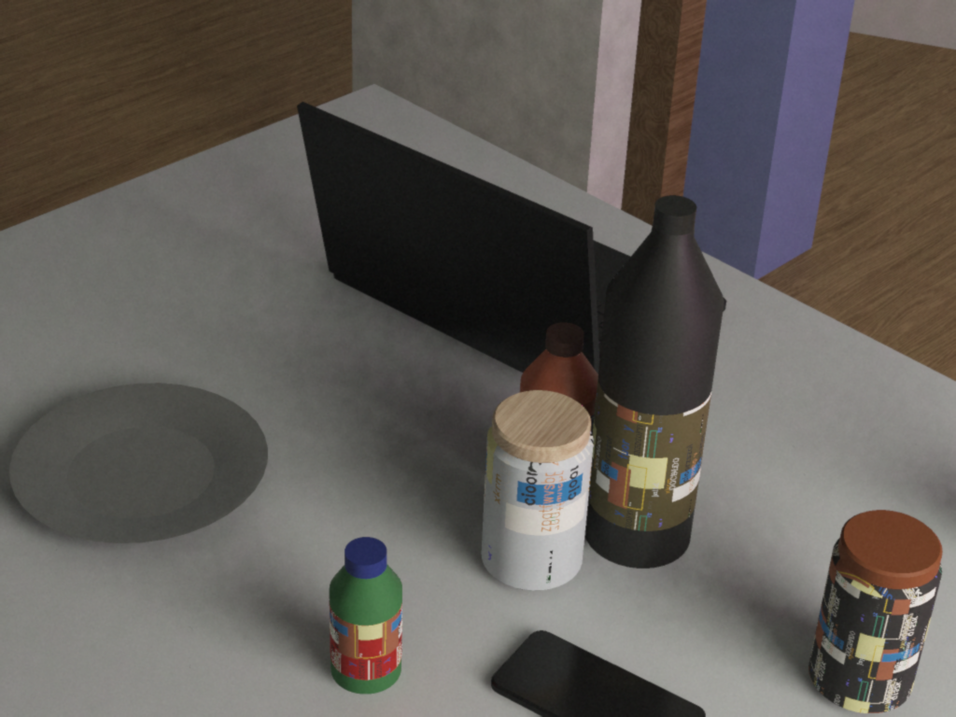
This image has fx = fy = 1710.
<question>What depth would a depth sensor at the camera report for the bottle @ column 366, row 619?</question>
<answer>around 1.21 m</answer>
<question>Judge whether the plate @ column 138, row 463 lies more than 0.8 m away from the camera. Yes or no?</question>
<answer>yes</answer>
<question>distance from the bottle @ column 366, row 619 to the plate @ column 138, row 463?</question>
<answer>around 0.34 m</answer>
<question>If I drew a straight line from the jar @ column 536, row 489 to the spot at pixel column 632, row 444, how long would it be?</question>
<answer>around 0.08 m</answer>
